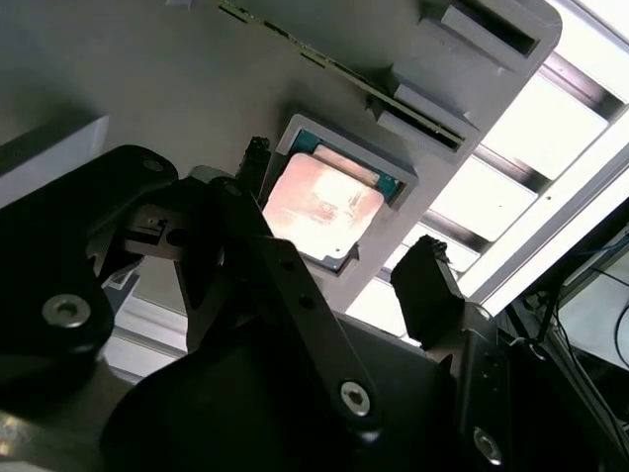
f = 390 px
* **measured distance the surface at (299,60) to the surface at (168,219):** 8.6 centimeters
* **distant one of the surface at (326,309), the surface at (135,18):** The surface at (135,18)
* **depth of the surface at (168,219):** 9.6 centimeters
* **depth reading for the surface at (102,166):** 9.2 centimeters
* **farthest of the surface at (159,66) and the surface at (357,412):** The surface at (159,66)
